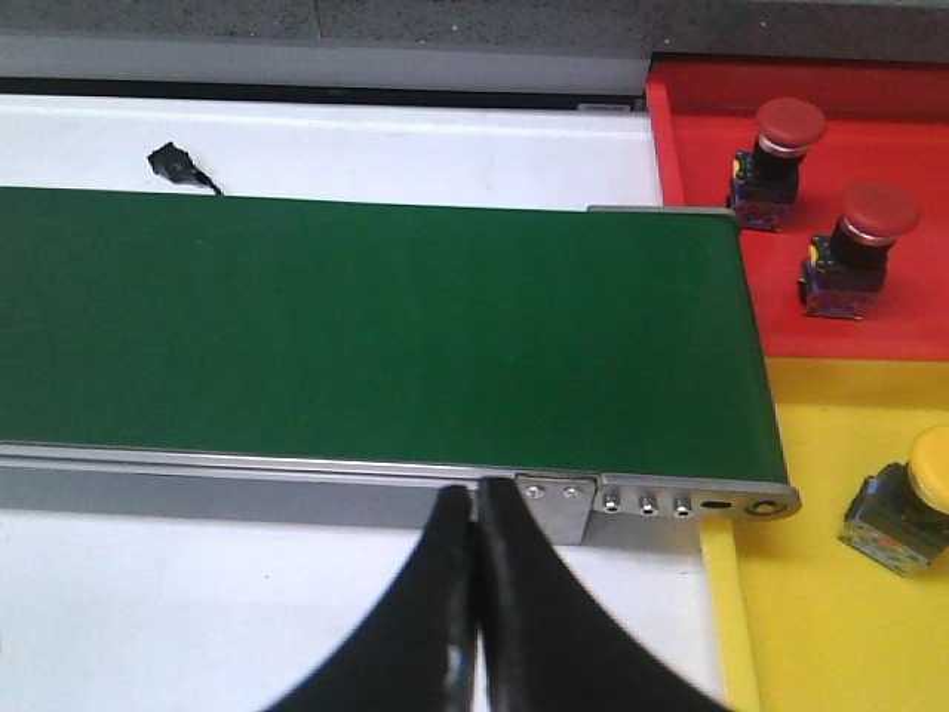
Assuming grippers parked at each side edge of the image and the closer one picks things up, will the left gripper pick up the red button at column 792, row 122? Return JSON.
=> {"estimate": "no"}
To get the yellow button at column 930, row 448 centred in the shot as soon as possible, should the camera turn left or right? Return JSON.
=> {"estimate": "right"}
